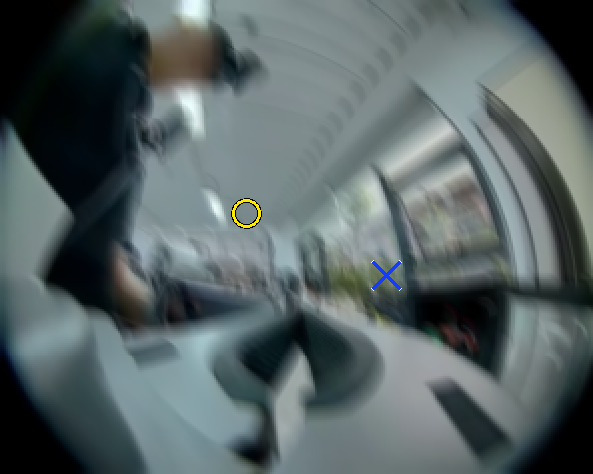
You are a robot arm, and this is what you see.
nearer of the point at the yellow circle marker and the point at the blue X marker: point at the blue X marker
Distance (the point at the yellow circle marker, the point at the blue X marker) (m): 3.36
